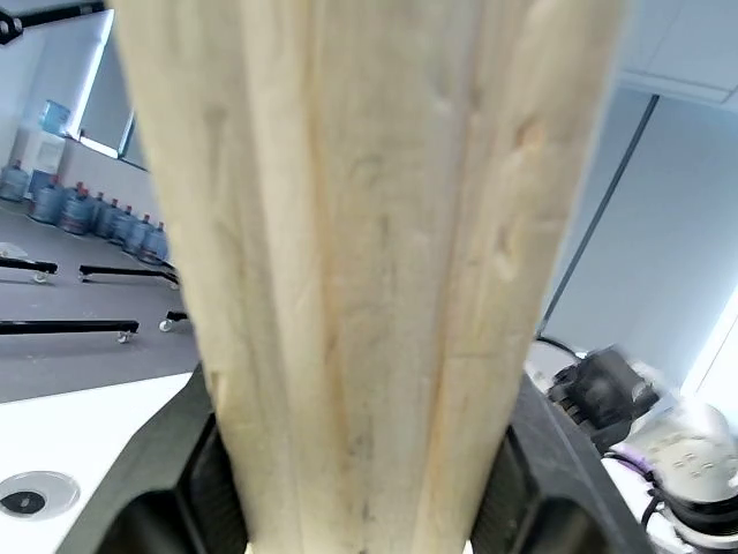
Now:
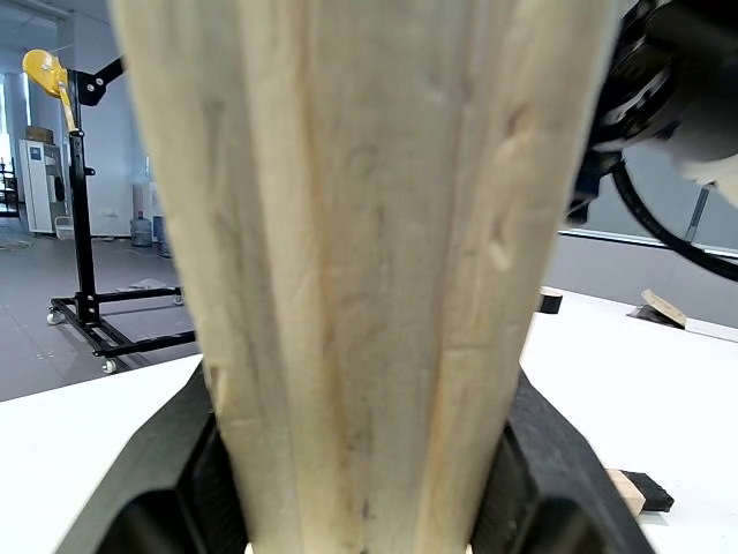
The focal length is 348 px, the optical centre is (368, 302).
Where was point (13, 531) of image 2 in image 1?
out of view
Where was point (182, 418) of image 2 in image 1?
on the gripper
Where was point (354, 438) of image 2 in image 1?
moved
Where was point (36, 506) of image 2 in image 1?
out of view
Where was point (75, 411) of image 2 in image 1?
out of view
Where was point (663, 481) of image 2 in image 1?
out of view
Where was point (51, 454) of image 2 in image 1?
out of view
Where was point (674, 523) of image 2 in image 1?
out of view
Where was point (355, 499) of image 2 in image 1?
moved
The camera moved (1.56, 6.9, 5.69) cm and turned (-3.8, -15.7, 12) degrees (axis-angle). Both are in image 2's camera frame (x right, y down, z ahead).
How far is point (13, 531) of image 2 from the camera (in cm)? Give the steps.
Match in image 1: out of view, so can't triangulate
Estimated depth ≈ 19.6 cm
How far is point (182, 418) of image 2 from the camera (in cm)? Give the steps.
Match in image 1: it moves with the camera, so can't triangulate
Estimated depth ≈ 6.1 cm
